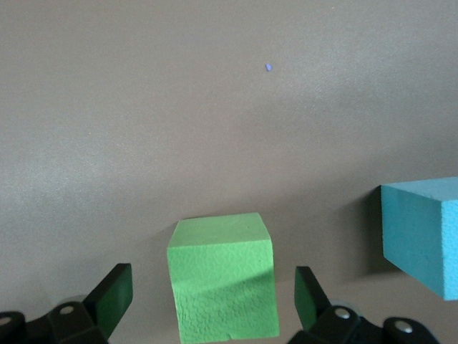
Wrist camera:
The side-to-side move that centers the gripper on the light blue block seen at (418, 209) is 124 mm right.
The horizontal and vertical correction to target the green block seen at (220, 256) is 4 mm right and 19 mm up.
The distance between the lens and the green block seen at (220, 256) is 152 mm.
The forward distance from the fingertips along the tool axis to the light blue block seen at (418, 209) is 7 mm.
In the wrist camera frame, the gripper points at the light blue block seen at (418, 209) by going up.
